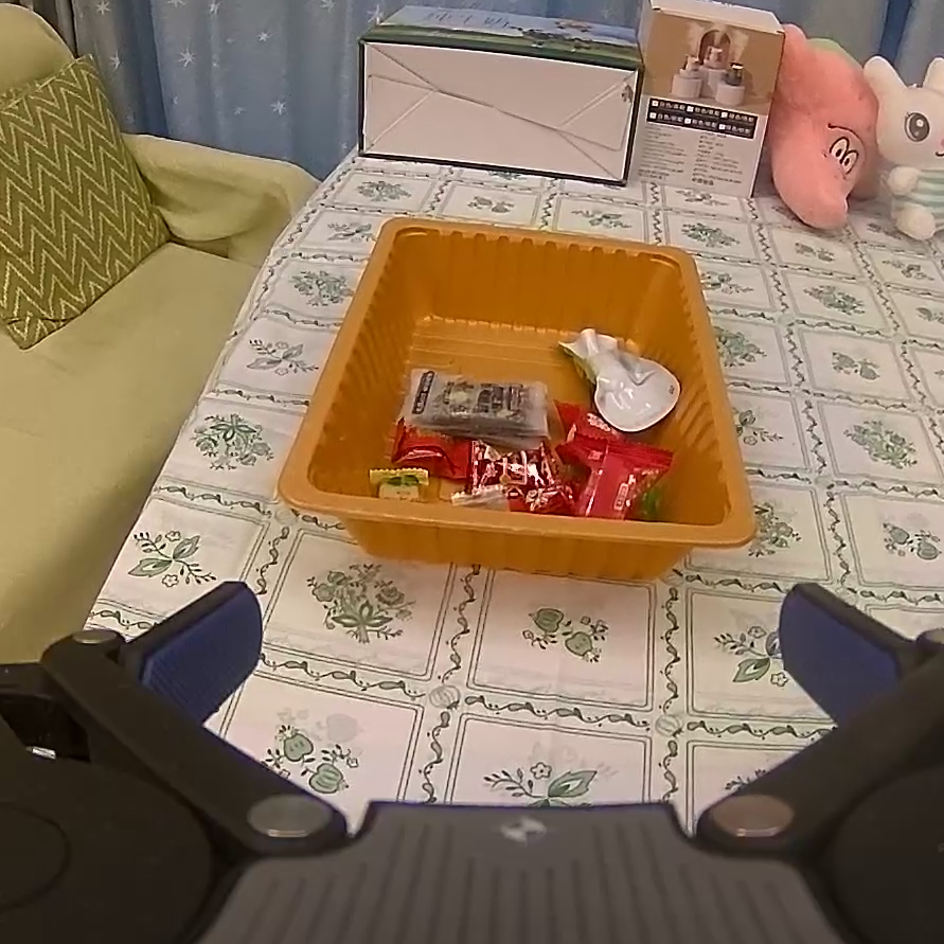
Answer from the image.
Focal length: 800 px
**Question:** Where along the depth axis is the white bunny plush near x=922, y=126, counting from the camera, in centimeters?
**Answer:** From the lens, the white bunny plush near x=922, y=126 is about 69.3 cm away.

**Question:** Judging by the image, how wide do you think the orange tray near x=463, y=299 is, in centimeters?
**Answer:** The real width of the orange tray near x=463, y=299 is roughly 21.6 cm.

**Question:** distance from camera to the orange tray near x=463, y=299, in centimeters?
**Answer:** Relative to the camera, the orange tray near x=463, y=299 sits at a depth of 55.4 cm.

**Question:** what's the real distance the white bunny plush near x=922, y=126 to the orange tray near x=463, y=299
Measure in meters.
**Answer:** The distance of the white bunny plush near x=922, y=126 from the orange tray near x=463, y=299 is about 0.507 m.

